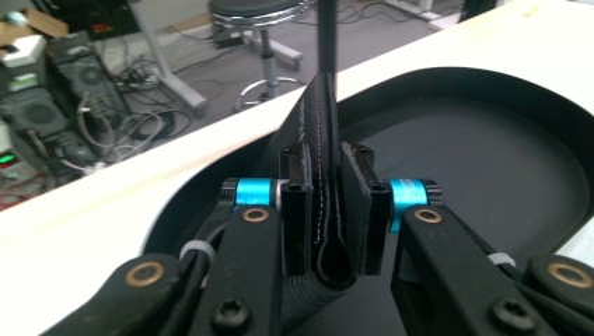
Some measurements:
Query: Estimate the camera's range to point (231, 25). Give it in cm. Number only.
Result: 85.9
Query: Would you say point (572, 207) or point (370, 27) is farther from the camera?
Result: point (370, 27)
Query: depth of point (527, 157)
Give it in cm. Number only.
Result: 21.6
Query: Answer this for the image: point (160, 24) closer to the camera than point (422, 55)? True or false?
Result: false
